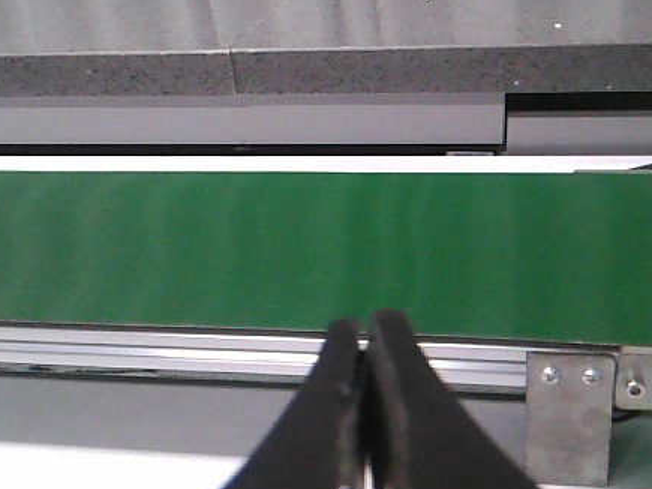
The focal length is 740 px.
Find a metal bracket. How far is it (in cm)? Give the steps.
Location: (568, 386)
Edges: (527, 417), (611, 420)
Span in the image = √((611 - 527)² + (420 - 417)²) = 84 px
Real span ≈ 3.3 cm
Depth = focal length × real span / span in the image = 740 × 3.3 / 84 = 29.1 cm
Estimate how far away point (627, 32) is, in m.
0.578
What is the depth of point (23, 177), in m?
0.459
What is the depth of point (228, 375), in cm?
32.5
